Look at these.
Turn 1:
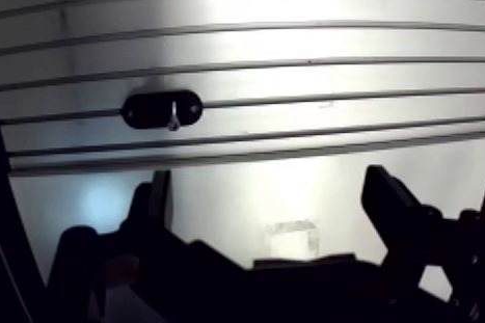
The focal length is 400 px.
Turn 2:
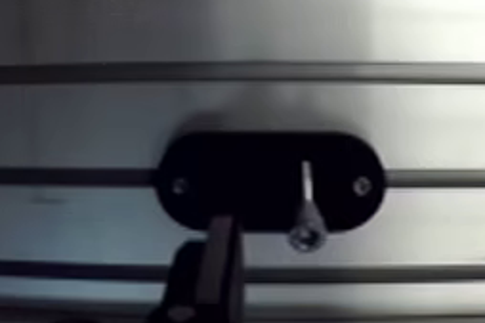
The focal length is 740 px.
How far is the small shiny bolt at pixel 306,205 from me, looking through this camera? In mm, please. 300 millimetres
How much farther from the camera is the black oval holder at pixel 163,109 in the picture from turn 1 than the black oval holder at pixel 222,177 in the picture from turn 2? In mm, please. 179 millimetres
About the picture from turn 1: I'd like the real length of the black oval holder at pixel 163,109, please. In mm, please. 106 millimetres
